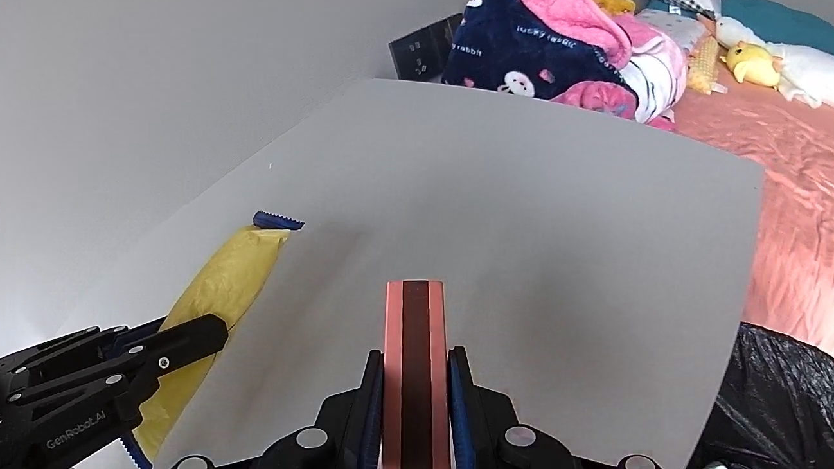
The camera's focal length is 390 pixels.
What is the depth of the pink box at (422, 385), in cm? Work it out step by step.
Actual span ≈ 1.8 cm
Edge pixels: (383, 385), (446, 385)
Apparent span = 446 − 383 = 63 px
Distance from the camera = focal length × actual span ÷ apparent span = 390 × 1.8 ÷ 63 = 11.1 cm
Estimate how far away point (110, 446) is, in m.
0.20
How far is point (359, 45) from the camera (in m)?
0.47
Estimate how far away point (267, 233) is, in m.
0.19
